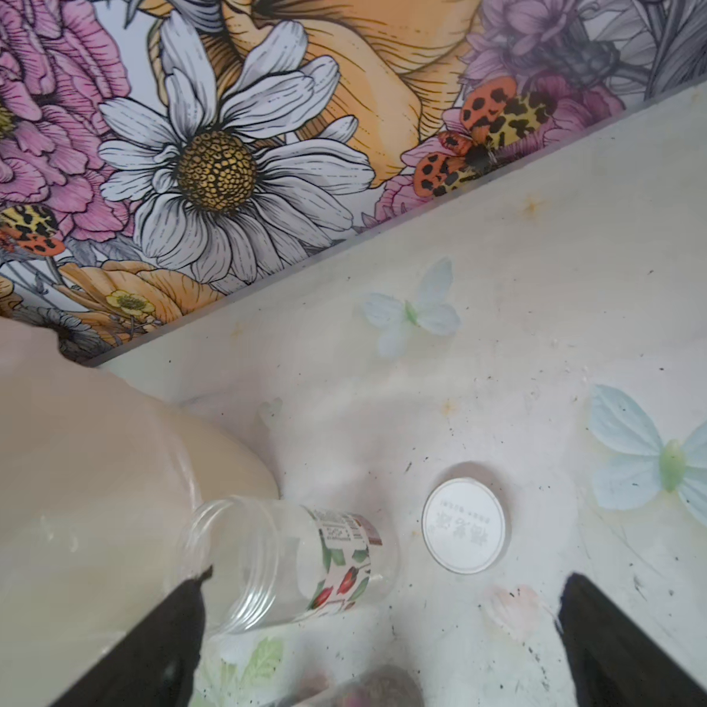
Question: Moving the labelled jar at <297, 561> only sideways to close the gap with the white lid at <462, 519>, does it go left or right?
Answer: right

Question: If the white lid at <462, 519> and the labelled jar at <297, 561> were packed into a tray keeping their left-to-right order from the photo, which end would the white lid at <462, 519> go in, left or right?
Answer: right

